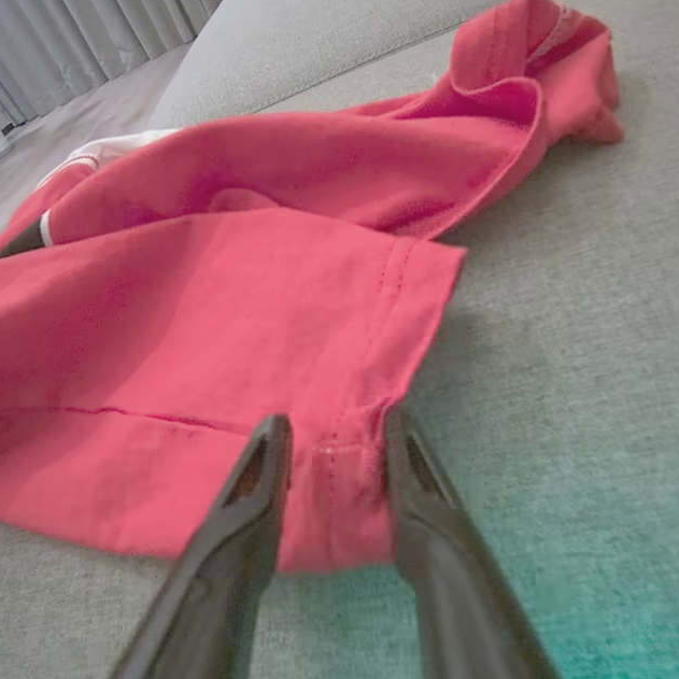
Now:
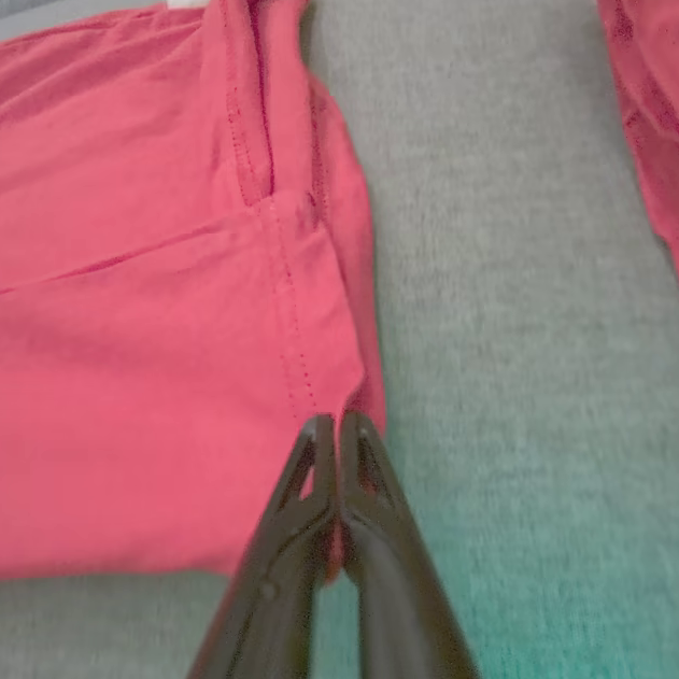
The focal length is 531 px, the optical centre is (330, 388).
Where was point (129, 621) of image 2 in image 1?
[530, 374]
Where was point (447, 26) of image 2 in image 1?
[611, 14]
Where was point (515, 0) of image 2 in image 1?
out of view
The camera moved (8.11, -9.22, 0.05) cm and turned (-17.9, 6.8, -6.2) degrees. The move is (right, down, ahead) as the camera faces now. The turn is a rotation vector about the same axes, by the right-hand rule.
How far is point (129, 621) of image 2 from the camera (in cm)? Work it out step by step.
Same point in image 1: (530, 374)
Lens distortion: small
Corrected for the turn = (530, 374) rotated by (17.9, -6.8, 6.2) degrees = (478, 224)
Shift in y = 224 - 621 = -397 px
Pixels from centre = 224 - 388 = -164 px
Depth = (focal length * move down - pixels from centre * move ahead) / shift = (531 * (-9.22) - (-164) * 0.05) / (-397) = (-4895.82 - (-8.2)) / (-397) = -4887.62 / (-397) = 12.3 cm
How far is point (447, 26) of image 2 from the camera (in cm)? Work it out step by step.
Same point in image 1: (611, 14)
Lens distortion: too large to triangulate
Depth by eye ≈ 18.6 cm
